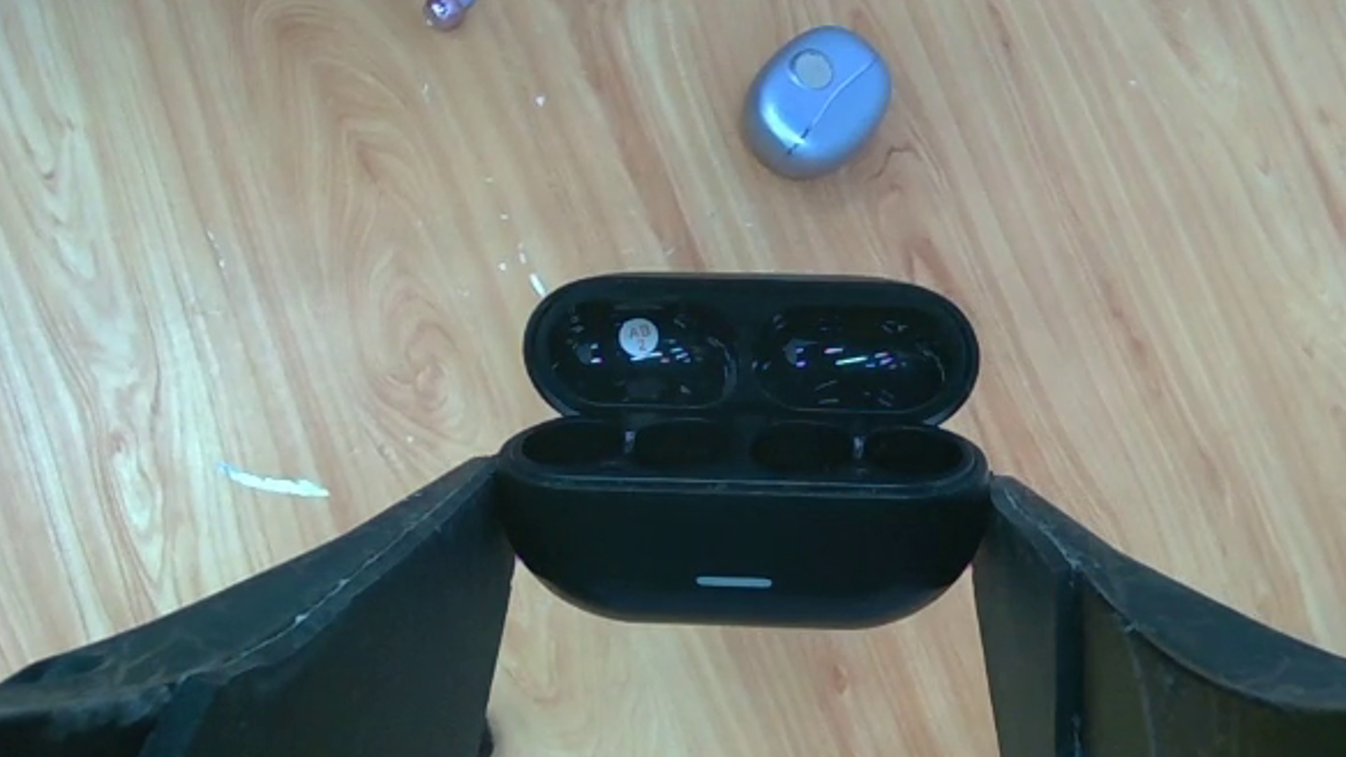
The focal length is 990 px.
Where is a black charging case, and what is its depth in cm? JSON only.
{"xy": [746, 490], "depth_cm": 12.5}
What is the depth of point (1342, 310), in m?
0.468
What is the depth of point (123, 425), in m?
0.300
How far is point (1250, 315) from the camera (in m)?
0.450
